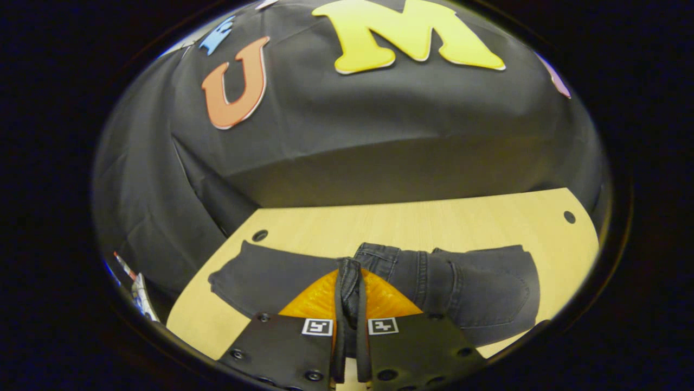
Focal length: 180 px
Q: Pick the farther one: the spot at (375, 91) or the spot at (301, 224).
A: It's the spot at (301, 224).
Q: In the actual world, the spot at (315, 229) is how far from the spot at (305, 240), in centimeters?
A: About 4.1 centimeters.
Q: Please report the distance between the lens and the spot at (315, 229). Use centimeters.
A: Somewhere near 40.6 centimeters.
